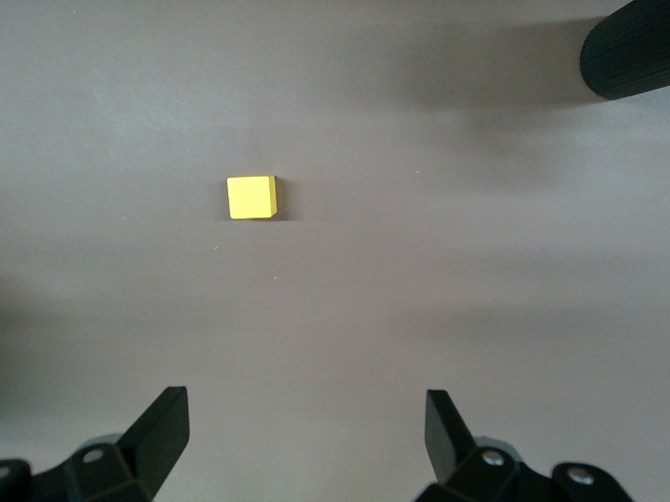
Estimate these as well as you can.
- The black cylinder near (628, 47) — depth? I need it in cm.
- The black cylinder near (628, 47) sits about 38.0 cm away.
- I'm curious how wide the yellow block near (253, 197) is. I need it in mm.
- roughly 58 mm
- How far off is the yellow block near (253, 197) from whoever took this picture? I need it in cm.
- Estimated at 47.8 cm.
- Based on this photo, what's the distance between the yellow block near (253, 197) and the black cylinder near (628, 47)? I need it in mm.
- I get 407 mm.
